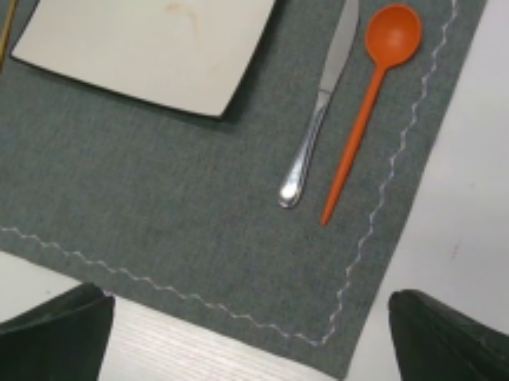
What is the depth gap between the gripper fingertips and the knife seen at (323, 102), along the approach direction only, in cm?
About 24.5 cm along the axis.

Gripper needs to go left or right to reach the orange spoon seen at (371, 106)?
Right, judging by the image.

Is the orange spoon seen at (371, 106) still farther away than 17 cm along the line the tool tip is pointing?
yes

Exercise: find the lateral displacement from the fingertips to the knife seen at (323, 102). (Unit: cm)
About 5.4 cm to the right.

